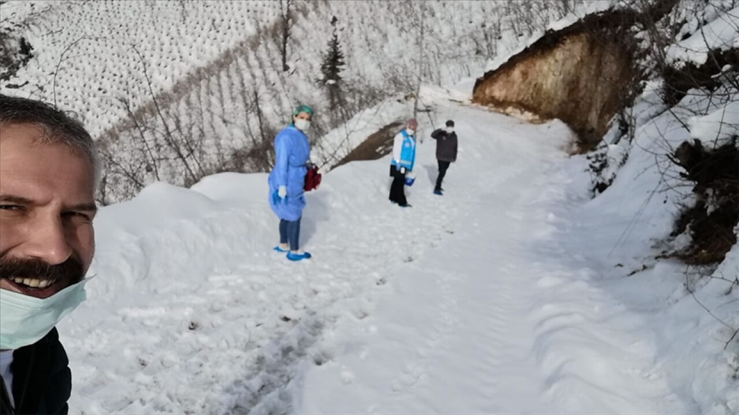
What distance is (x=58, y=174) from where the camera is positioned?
3.66 ft

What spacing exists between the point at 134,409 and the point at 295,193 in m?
3.03

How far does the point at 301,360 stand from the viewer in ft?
11.2

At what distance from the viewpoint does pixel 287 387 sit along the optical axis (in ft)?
10.2

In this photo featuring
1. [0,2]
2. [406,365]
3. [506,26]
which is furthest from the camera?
[506,26]

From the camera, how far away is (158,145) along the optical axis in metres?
11.7

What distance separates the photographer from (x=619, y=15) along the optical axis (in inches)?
640

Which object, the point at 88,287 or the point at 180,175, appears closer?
the point at 88,287

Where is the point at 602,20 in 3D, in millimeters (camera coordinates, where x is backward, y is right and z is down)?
(-17469, 9570, -7696)

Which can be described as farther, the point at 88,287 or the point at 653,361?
the point at 88,287

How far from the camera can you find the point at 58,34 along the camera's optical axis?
7.13m

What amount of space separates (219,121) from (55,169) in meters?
30.2

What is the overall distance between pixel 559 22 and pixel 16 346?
22.3 m

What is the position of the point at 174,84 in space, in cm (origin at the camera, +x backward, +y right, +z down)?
(-2381, -1091, -690)

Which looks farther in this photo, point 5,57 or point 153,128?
point 153,128

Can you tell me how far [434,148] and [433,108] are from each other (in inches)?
296

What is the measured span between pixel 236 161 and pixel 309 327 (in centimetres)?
2125

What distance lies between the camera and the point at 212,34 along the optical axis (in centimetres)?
3322

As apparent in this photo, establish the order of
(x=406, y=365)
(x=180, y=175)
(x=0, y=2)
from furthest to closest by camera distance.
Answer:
(x=180, y=175) → (x=0, y=2) → (x=406, y=365)

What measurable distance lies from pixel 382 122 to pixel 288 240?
46.7 ft

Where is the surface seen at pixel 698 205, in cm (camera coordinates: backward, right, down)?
(-485, 375, -2)

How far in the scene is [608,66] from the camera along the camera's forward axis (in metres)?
17.6

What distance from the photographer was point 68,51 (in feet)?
21.2
